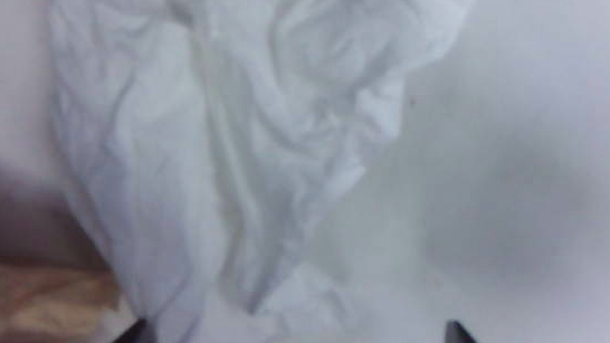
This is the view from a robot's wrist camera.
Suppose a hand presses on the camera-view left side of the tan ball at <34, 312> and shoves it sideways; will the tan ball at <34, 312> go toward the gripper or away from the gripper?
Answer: Toward the gripper.
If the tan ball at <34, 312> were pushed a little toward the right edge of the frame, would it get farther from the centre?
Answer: No.
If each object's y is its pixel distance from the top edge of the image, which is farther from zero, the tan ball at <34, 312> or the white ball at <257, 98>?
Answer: The tan ball.
